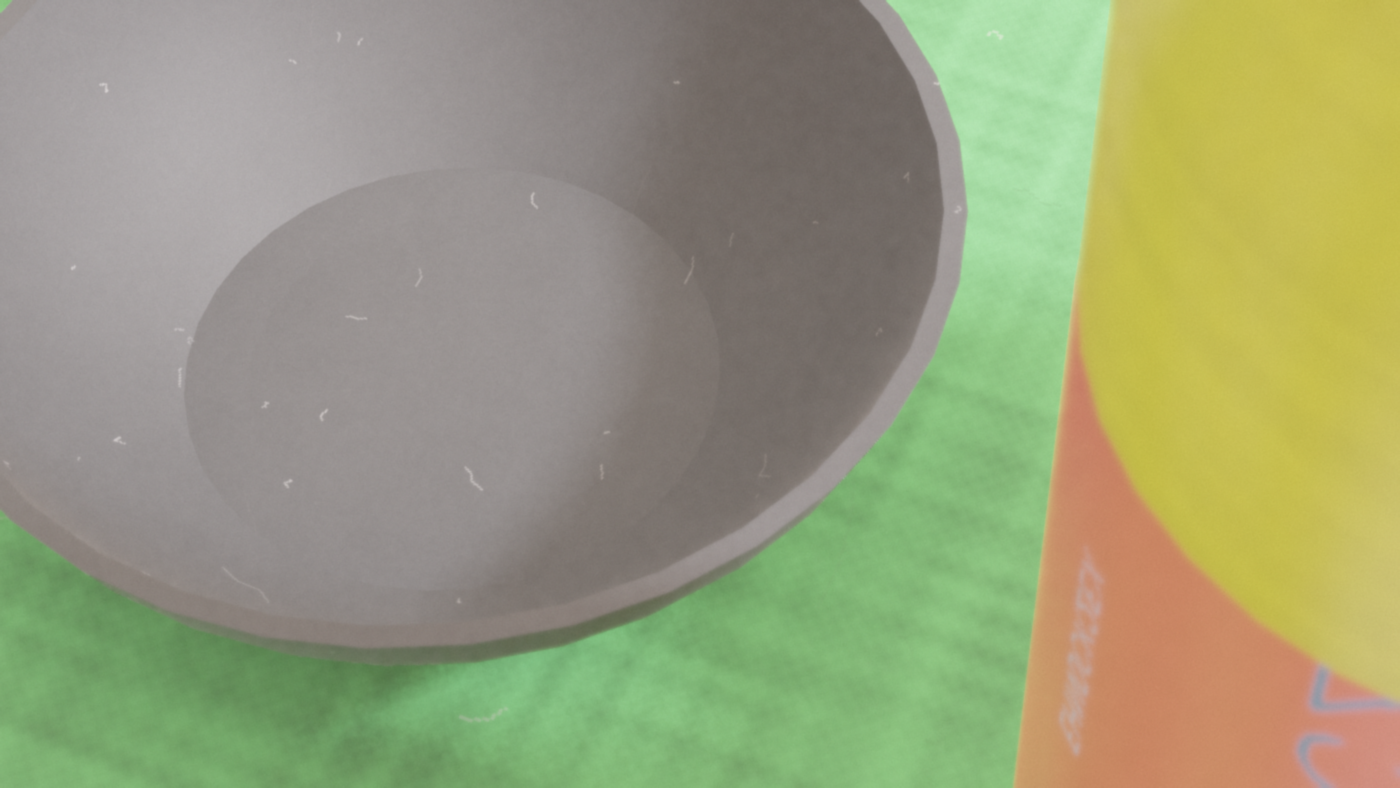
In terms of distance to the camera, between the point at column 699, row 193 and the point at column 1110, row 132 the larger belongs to the point at column 699, row 193.
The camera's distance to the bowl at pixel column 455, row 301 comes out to 42cm.
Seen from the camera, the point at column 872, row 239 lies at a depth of 40cm.
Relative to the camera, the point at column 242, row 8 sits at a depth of 43cm.
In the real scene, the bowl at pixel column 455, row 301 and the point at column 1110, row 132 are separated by 22cm, point to point.
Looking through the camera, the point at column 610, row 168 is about 43cm away.
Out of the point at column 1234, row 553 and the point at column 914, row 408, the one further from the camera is the point at column 914, row 408.
